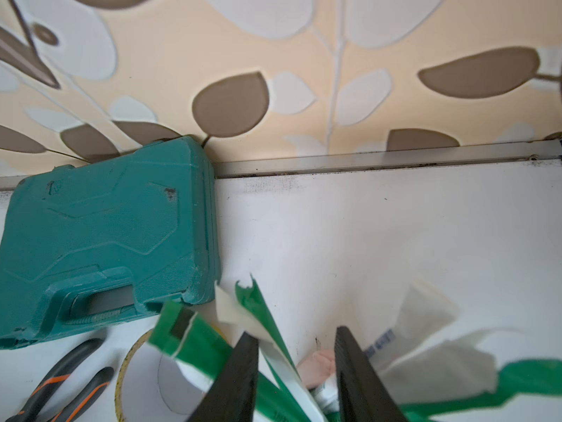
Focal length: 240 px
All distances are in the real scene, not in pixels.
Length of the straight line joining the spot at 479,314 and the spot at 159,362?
I'd say 32.9 cm.

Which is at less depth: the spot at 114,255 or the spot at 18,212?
The spot at 114,255 sits closer.

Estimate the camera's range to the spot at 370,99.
I'd estimate 23.9 cm.

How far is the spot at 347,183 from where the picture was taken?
Around 29.8 cm.

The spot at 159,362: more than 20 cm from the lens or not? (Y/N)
Y

